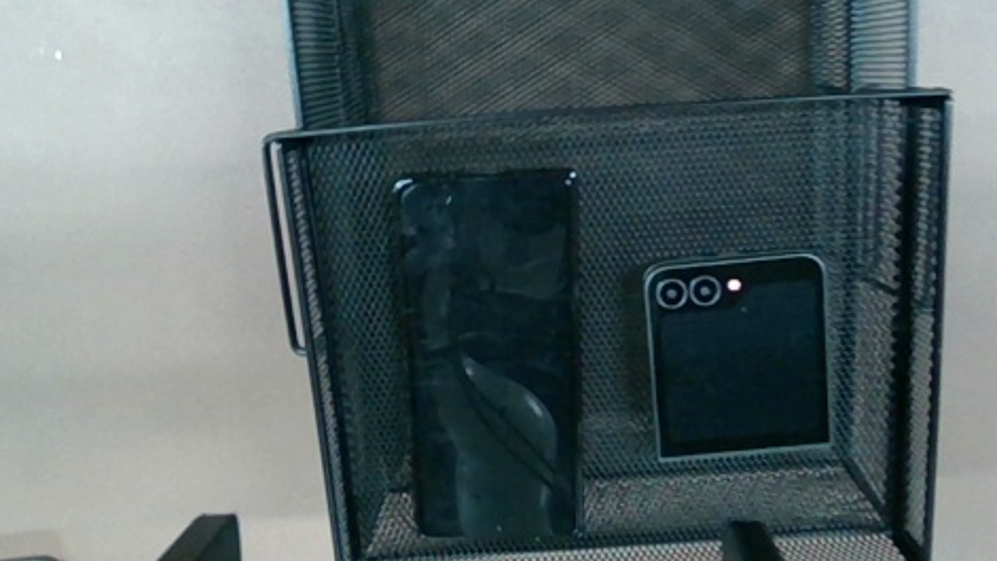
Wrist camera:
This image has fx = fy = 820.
Starting at the squarish black phone at pixel (739,354) in the picture, which horizontal direction leads away from the slim phone at pixel (485,377), left or right? Answer: Right.
Starting from the centre of the picture, which direction leads away from the squarish black phone at pixel (739,354), right or left? Answer: Left.
